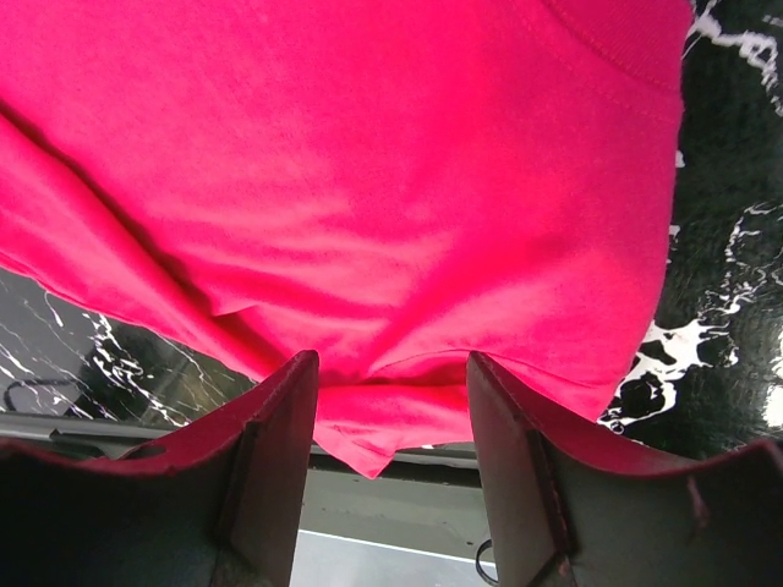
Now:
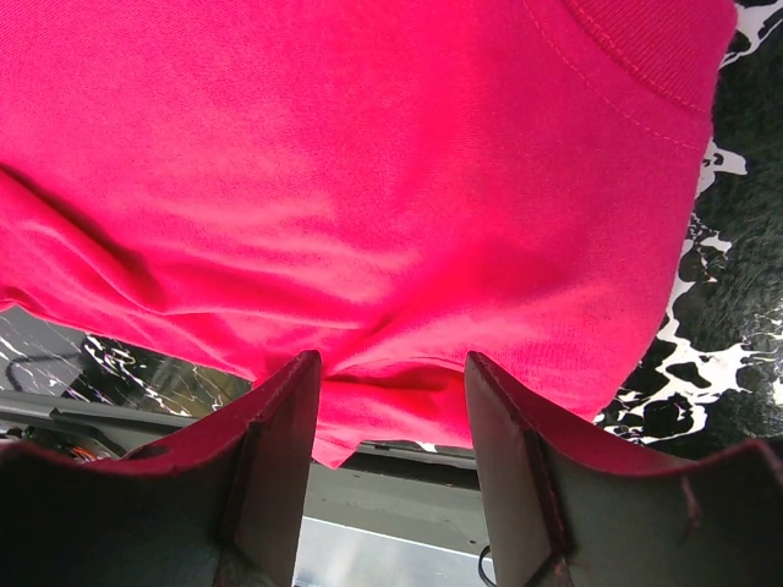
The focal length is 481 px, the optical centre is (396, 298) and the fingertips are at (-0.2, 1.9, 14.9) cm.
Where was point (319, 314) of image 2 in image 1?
[343, 311]
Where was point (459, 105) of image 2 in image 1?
[467, 102]
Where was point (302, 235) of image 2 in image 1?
[325, 233]
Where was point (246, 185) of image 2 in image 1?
[274, 188]
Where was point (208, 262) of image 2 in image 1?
[237, 266]
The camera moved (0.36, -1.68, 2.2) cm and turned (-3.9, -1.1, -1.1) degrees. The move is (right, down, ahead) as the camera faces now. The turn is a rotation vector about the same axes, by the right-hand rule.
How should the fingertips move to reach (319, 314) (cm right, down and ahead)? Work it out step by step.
Same point in image 1: (343, 311)
Lens distortion: small
With the camera's turn undone = (343, 311) rotated by (3.9, 1.1, 1.1) degrees = (352, 277)
Shift in y = 277 - 314 = -37 px
Pixels from centre = 277 - 298 = -21 px
Depth = (focal length · move down - pixels from centre · move ahead) / shift = (481 · (-1.68) - (-21) · 2.2) / (-37) = (-808.08 - (-46.2)) / (-37) = -761.88 / (-37) = 20.6 cm
Right of the camera = (x - centre x) · depth / focal length = (319 - 396) · 20.6 / 481 = -3.3 cm
Down from the camera = (y - centre y) · depth / focal length = (314 - 298) · 20.6 / 481 = 0.7 cm
Offset = (right, down, depth) - fingertips = (-3.3, 0.7, 20.6) - (-0.2, 1.9, 14.9) = (-3.1, -1.2, 5.7) cm
If I closed now, would that point be between the fingertips? no
